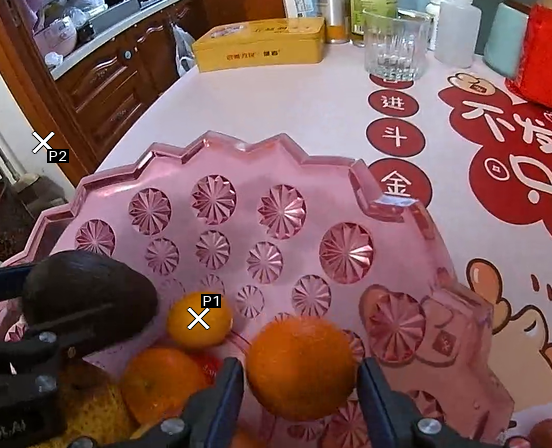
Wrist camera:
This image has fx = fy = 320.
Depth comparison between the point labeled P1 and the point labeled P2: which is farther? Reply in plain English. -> I think the point labeled P2.
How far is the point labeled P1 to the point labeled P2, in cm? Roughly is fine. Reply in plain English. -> It's about 108 centimeters.
